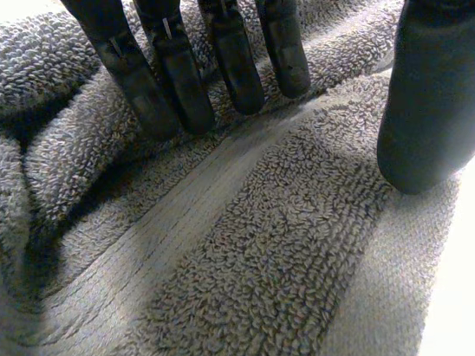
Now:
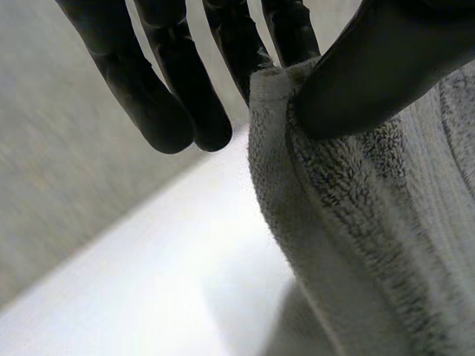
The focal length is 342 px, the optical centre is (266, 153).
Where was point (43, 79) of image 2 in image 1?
out of view
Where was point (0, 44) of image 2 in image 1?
out of view
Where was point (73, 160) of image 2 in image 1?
out of view
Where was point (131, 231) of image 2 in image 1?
out of view
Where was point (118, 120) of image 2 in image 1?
out of view
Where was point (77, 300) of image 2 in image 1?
out of view
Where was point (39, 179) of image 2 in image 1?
out of view
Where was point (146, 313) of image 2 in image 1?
out of view
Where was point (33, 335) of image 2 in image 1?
out of view
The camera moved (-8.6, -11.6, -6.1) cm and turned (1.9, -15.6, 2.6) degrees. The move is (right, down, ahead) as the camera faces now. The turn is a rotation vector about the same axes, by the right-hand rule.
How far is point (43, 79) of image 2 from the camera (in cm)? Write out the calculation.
Match in image 1: out of view, so can't triangulate
Depth by eye ≈ 56.9 cm
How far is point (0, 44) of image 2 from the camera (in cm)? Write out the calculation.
Match in image 1: out of view, so can't triangulate
Depth by eye ≈ 53.5 cm
